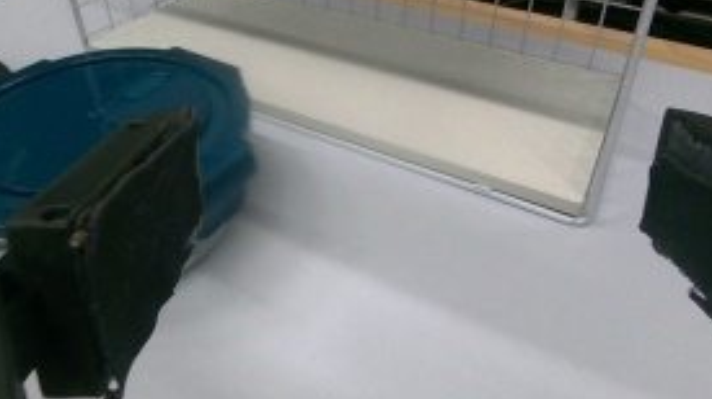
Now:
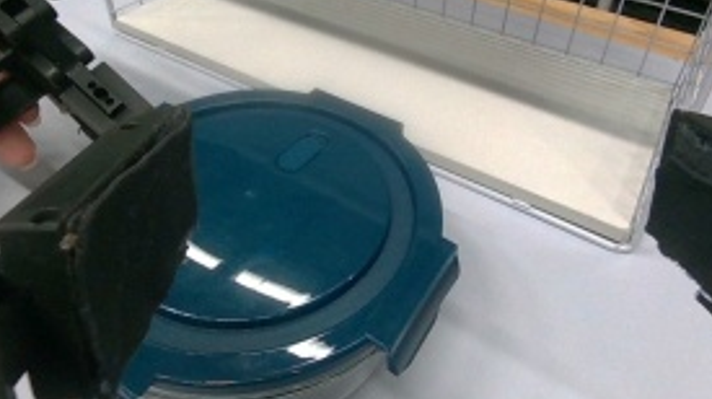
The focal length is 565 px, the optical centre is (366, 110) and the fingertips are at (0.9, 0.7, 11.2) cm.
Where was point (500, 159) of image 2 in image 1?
[461, 149]
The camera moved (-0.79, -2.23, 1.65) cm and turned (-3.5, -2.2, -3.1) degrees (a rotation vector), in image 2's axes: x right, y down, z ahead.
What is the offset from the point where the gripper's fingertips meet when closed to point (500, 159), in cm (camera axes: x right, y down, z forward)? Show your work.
In image 1: (461, 149)
Lens distortion: small
With the camera's turn undone = (461, 149) rotated by (3.5, 2.2, 3.1) degrees = (482, 120)
Shift in y = 120 - 159 = -39 px
Pixels from centre = 120 - 110 = 10 px
Depth = (focal length × move down - pixels from centre × move ahead) / shift = (565 × (-2.23) - 10 × 1.65) / (-39) = (-1259.95 - 16.5) / (-39) = -1276.45 / (-39) = 32.7 cm
Right of the camera = (x - centre x) × depth / focal length = (500 - 366) × 32.7 / 565 = 7.8 cm
Down from the camera = (y - centre y) × depth / focal length = (159 - 110) × 32.7 / 565 = 2.8 cm
Offset = (right, down, depth) - fingertips = (7.8, 2.8, 32.7) - (0.9, 0.7, 11.2) = (6.9, 2.1, 21.5) cm
Would closing now pinch that exact spot? no
